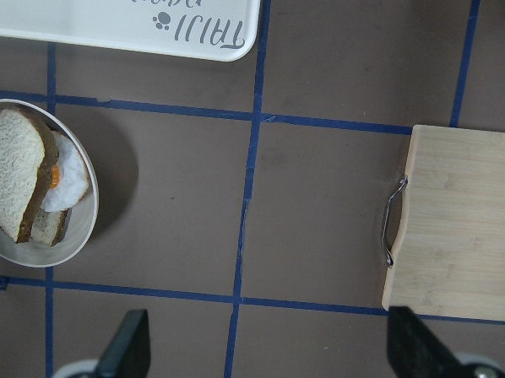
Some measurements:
Q1. what's the in-plane offset to the bread at x=8, y=181 from the tool tip's line
Give it in cm.
A1. left 27; up 2

Q2. In gripper-forward terms, how far away is the bread at x=8, y=181 from the tips, in cm? Just the number.
A2. 29

